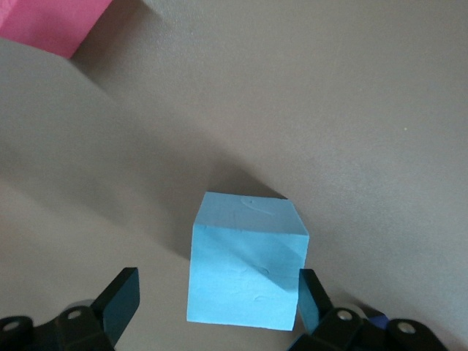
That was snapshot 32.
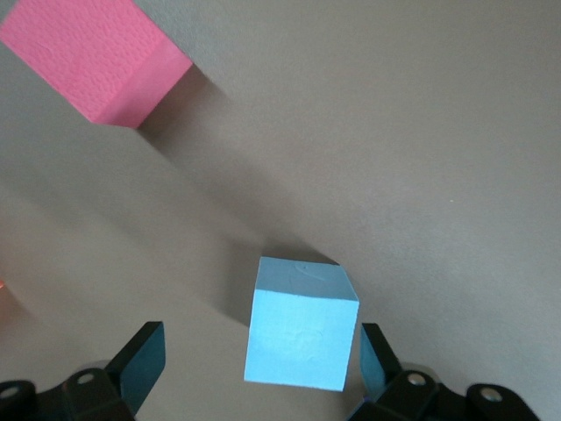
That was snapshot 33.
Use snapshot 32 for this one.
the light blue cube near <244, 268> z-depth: 149 millimeters
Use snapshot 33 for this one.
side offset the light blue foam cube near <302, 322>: right: 21 millimeters
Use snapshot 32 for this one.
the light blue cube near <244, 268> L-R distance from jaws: right: 15 millimeters
